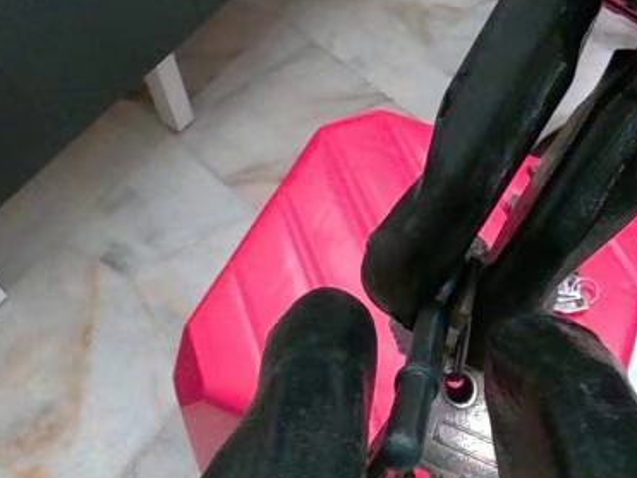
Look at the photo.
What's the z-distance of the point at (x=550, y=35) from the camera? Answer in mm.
Around 104 mm.
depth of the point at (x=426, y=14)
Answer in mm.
About 1255 mm from the camera.
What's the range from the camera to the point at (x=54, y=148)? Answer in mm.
The camera is 815 mm from the point at (x=54, y=148).
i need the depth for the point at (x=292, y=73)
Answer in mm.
It's about 1187 mm away.
